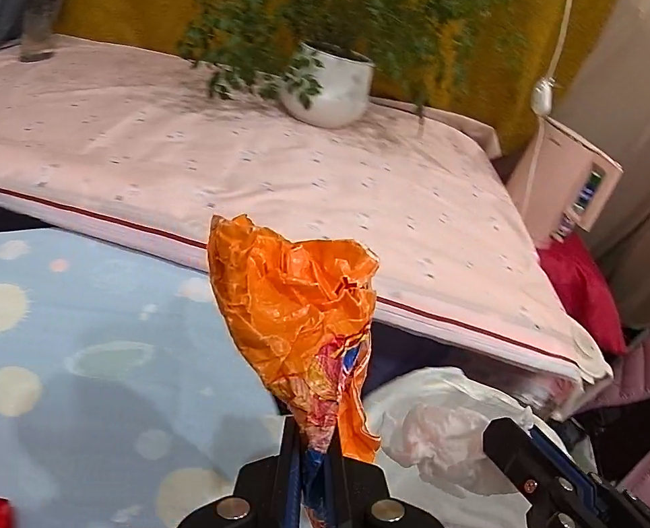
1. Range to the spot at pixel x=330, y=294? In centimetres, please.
11.3cm.
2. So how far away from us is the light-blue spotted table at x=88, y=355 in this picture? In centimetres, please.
27.9cm.
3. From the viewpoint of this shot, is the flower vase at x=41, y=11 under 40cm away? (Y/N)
N.
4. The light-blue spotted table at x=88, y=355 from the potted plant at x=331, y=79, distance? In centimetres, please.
55.3cm.
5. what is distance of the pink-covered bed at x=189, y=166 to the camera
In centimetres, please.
47.7cm.
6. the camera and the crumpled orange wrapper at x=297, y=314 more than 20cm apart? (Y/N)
N.
